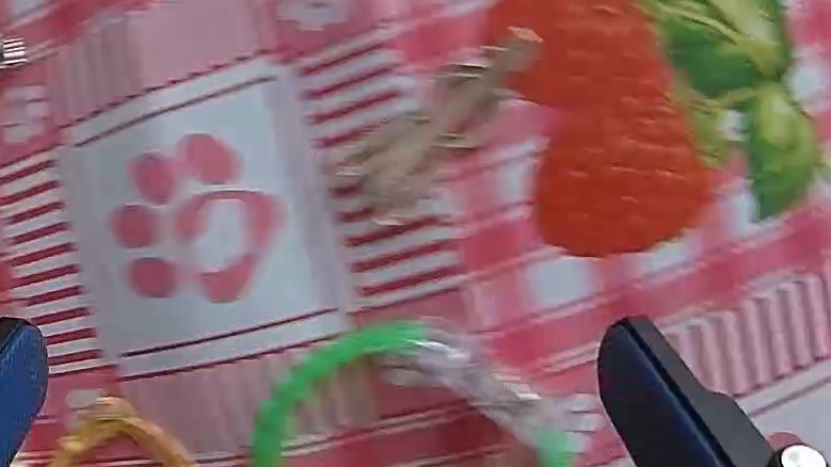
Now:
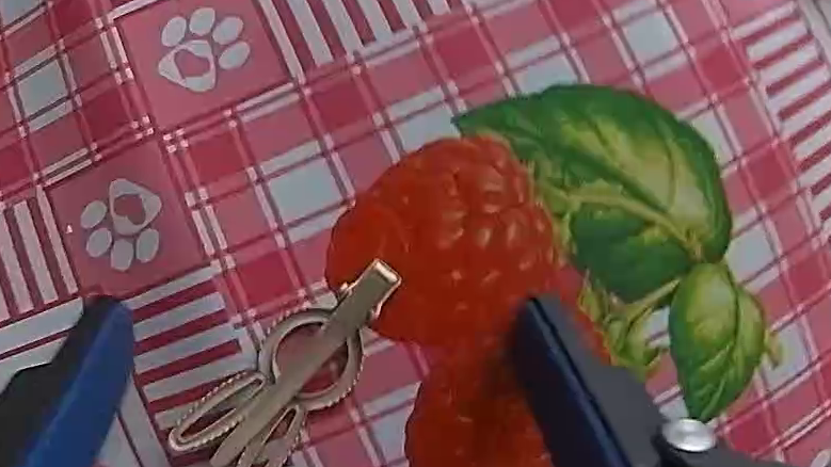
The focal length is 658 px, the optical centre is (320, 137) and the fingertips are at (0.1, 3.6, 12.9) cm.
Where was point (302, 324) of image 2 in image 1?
[457, 77]
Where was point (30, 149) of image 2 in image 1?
out of view
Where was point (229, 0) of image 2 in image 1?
out of view
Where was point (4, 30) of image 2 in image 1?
out of view
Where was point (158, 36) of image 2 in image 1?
out of view
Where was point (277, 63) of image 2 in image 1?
out of view
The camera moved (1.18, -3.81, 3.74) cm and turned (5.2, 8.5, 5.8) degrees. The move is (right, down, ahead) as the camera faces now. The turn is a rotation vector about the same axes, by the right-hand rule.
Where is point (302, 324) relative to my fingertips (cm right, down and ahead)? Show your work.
Match in image 1: (457, 77)
Lens distortion: small
With the camera's turn undone = (457, 77) rotated by (-5.2, -8.5, -5.8) degrees = (354, 129)
Shift in y = 129 - 324 = -195 px
Pixels from centre = 129 - 137 = -8 px
Depth = (focal length * move down - pixels from centre * move ahead) / shift = (658 * (-3.81) - (-8) * 3.74) / (-195) = (-2506.98 - (-29.92)) / (-195) = -2477.06 / (-195) = 12.7 cm
Right of the camera = (x - centre x) * depth / focal length = (302 - 320) * 12.7 / 658 = -0.3 cm
Down from the camera = (y - centre y) * depth / focal length = (324 - 137) * 12.7 / 658 = 3.6 cm
From the fingertips = (right, down, depth) - fingertips = (-0.3, 3.6, 12.7) - (0.1, 3.6, 12.9) = (-0.4, 0.0, -0.2) cm
Between the fingers? yes
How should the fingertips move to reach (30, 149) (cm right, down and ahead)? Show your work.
Match in image 1: out of view, so can't triangulate
Estimated depth: about 13.7 cm
Right of the camera: about -6.5 cm
Down from the camera: about 0.3 cm
From the fingertips = (right, down, depth) - fingertips = (-6.5, 0.3, 13.7) - (0.1, 3.6, 12.9) = (-6.6, -3.3, 0.8) cm
Between the fingers? no
